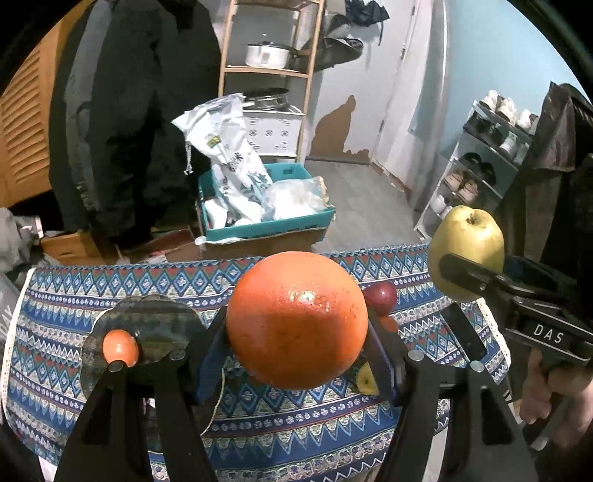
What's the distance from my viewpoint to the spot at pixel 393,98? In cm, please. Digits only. 138.8
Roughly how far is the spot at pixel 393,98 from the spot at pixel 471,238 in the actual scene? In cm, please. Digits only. 187.0
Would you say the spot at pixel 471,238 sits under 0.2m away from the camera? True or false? true
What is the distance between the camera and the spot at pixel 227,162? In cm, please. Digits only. 48.9
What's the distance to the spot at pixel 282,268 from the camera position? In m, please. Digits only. 0.092
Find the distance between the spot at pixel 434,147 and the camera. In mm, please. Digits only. 1172
